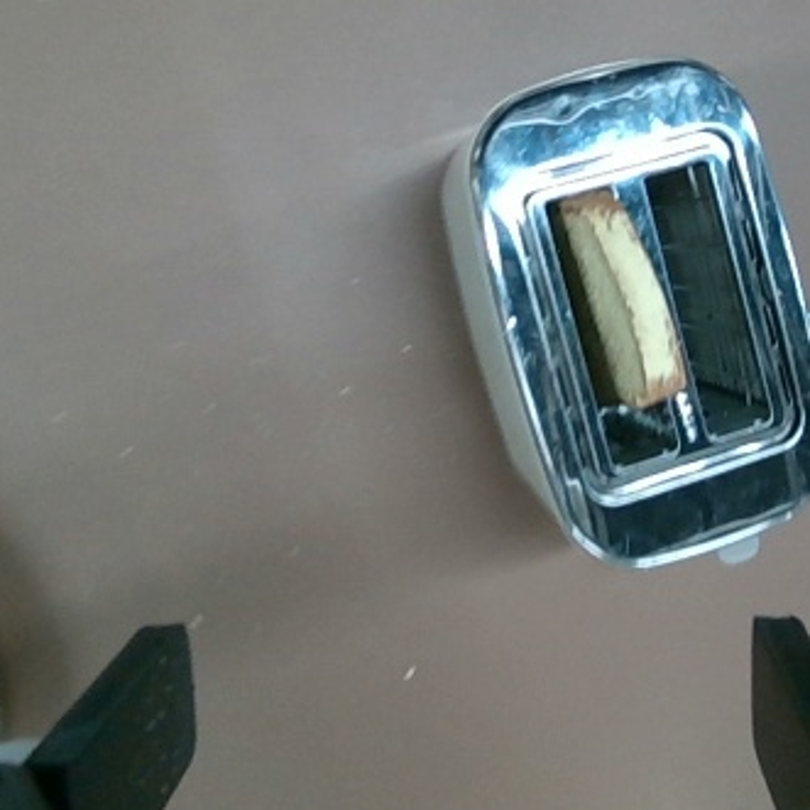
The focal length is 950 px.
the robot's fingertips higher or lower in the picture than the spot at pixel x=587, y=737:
higher
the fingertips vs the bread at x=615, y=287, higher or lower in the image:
lower
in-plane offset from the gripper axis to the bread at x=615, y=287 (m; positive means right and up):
(0.049, 0.031)
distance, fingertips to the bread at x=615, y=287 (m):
0.276
